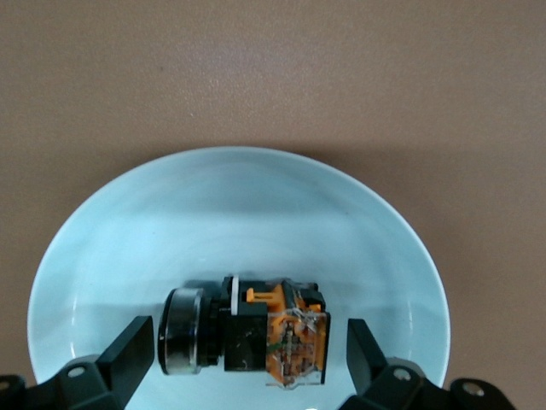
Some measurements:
Weighing the spot at pixel <195, 385> against the spot at pixel <200, 102> for camera distance, the nearer is the spot at pixel <200, 102>.
The range from the camera to the spot at pixel <510, 96> is 138 millimetres.
The camera sees the spot at pixel <102, 94> at a depth of 136 millimetres.
From the lens, the spot at pixel <298, 373> is about 133 millimetres away.
The range from the camera to the spot at pixel <326, 298> is 156 millimetres.
From where the picture was taken, the spot at pixel <409, 329> is about 152 millimetres away.
Between the spot at pixel <195, 385> and the spot at pixel <326, 298>, the distance is 81 millimetres.
